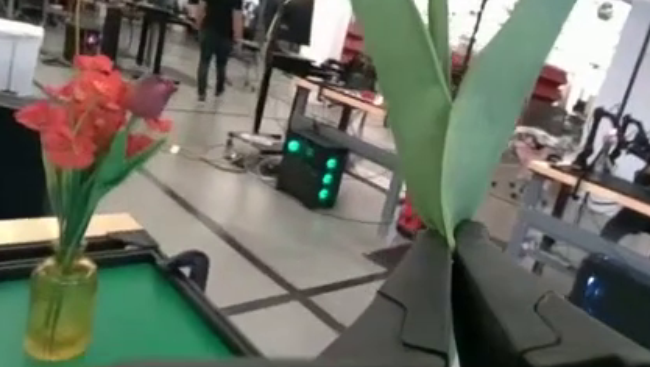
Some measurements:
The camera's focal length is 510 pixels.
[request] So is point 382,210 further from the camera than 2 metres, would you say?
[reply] Yes
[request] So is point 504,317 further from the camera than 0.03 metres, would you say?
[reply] Yes
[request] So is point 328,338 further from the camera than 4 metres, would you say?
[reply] No
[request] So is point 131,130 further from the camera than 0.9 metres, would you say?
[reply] No
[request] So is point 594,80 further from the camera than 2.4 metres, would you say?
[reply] Yes
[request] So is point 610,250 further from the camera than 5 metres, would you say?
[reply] No
